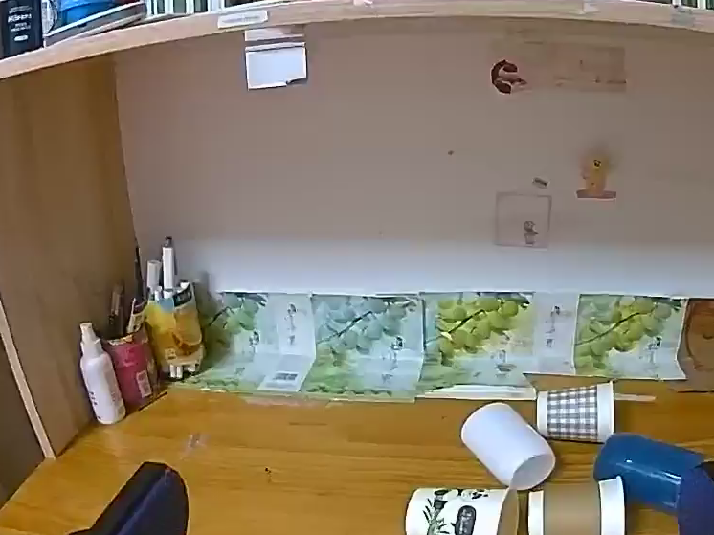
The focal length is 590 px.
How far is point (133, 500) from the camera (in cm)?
9.1
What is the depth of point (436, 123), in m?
0.693
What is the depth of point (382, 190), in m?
0.731
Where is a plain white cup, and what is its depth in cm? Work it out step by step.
Position in the image: (497, 434)
Endpoints: (487, 467), (530, 424)
Apparent size = √((530 − 487)² + (467 − 424)²) = 61 px
Physical size ≈ 6.1 cm
Distance from the camera = focal length × physical size ÷ apparent size = 590 × 6.1 ÷ 61 = 59.0 cm
